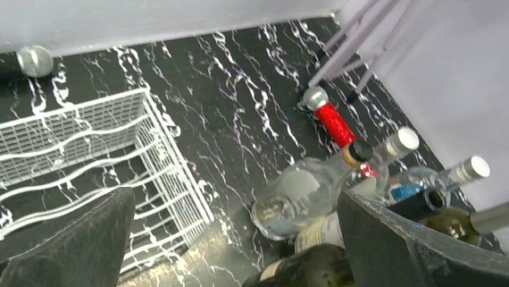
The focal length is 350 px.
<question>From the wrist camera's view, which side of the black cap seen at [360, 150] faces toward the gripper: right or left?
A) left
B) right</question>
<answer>A</answer>
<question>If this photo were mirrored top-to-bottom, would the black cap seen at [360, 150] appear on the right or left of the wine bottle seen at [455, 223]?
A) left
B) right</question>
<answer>A</answer>
